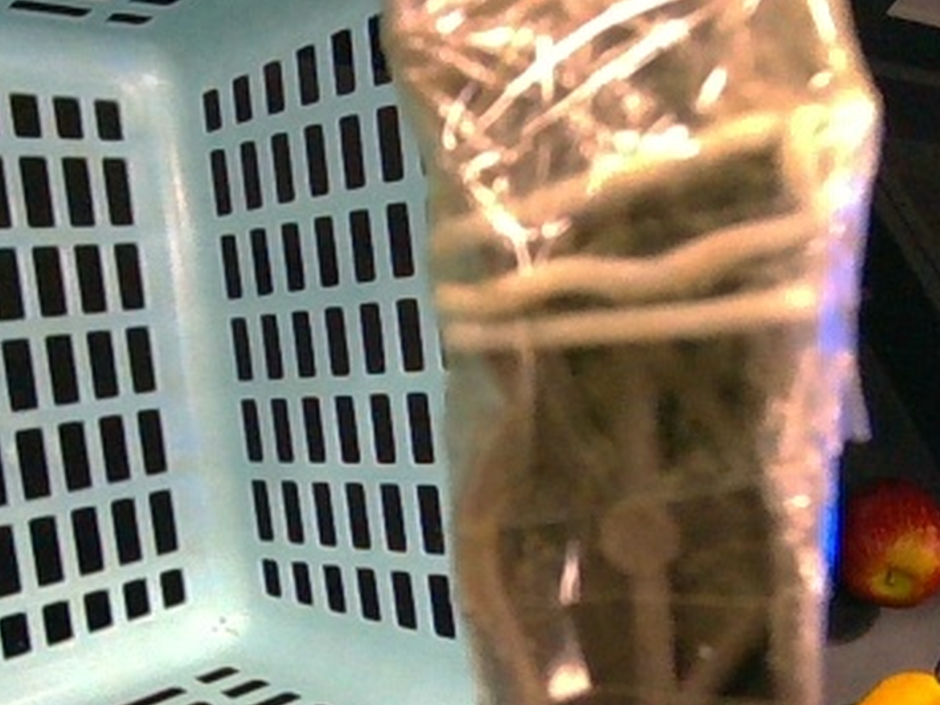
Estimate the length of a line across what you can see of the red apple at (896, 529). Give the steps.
Real size ≈ 8.8 cm
Endpoints: (896, 481), (896, 606)
Size in the image = 606 − 481 = 125 px
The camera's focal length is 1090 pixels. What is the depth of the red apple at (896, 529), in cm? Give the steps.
Depth = focal length × real size / size in the image = 1090 × 8.8 / 125 = 76.7 cm
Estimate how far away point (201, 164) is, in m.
0.34
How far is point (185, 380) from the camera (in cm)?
35.2
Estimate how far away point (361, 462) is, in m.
0.33
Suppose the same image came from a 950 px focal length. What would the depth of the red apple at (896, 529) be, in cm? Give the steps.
Depth = focal length × real size / size in the image = 950 × 8.8 / 125 = 66.9 cm
